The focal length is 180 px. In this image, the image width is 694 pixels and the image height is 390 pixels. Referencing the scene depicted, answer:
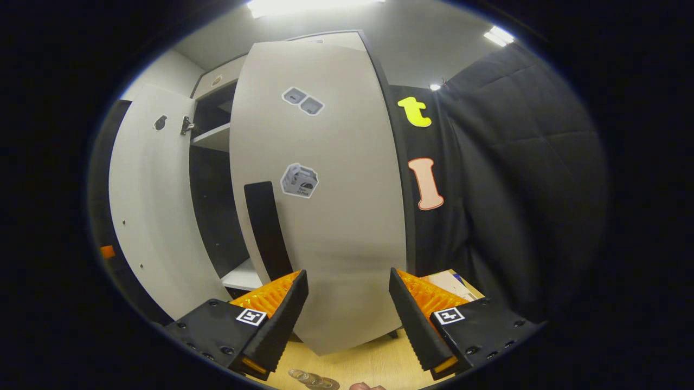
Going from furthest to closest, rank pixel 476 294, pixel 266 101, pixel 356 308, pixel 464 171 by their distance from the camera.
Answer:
pixel 464 171 → pixel 476 294 → pixel 356 308 → pixel 266 101

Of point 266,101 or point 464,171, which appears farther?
point 464,171

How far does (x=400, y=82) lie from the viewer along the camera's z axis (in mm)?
881

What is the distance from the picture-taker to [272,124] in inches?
9.38

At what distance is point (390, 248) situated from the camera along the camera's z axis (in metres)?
0.280

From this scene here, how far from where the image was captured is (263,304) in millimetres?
80

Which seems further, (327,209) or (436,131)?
(436,131)

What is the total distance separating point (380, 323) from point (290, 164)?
42.8 centimetres

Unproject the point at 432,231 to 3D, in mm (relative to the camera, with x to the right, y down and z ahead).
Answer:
(455, 200, 832)

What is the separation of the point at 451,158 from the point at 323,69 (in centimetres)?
91.6

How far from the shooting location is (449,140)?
0.870 meters

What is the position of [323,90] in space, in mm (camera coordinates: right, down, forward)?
(-44, -214, 241)

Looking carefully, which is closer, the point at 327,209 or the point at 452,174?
the point at 327,209

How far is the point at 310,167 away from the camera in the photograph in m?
0.251

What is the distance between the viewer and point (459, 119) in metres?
0.759

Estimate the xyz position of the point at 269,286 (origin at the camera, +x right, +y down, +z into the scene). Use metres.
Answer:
(-0.061, 0.076, 0.105)

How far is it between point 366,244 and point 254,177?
0.726 ft

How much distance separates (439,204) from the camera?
838mm

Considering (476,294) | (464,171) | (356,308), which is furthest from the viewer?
(464,171)

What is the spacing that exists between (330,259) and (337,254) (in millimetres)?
16

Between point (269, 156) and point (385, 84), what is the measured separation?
0.848ft

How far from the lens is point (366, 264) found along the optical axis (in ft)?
0.912

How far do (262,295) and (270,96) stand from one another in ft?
1.075
